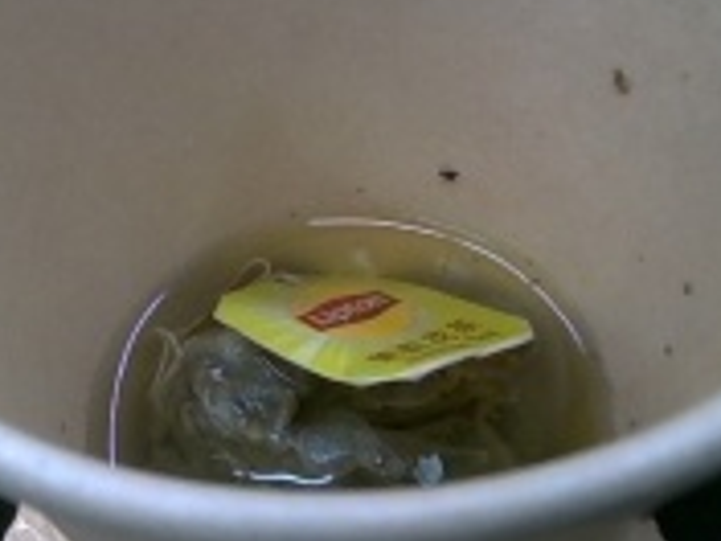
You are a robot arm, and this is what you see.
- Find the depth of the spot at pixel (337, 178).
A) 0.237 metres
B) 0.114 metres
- B) 0.114 metres
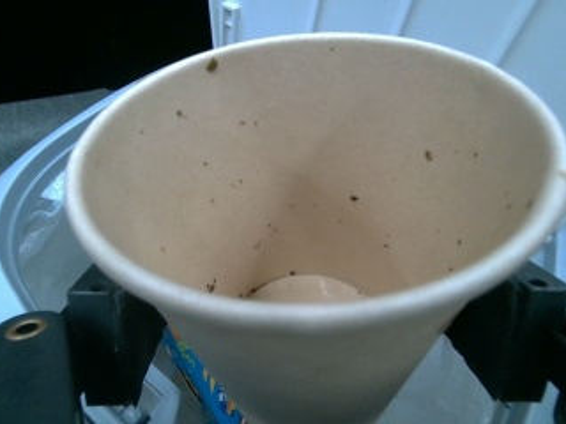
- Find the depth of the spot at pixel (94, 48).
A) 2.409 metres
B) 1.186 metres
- B) 1.186 metres
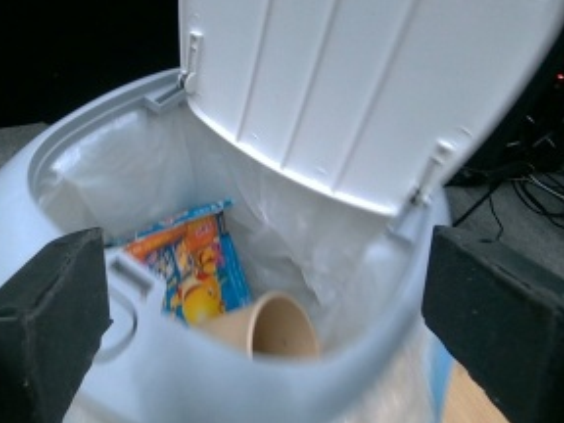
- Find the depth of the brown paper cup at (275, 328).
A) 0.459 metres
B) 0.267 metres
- B) 0.267 metres
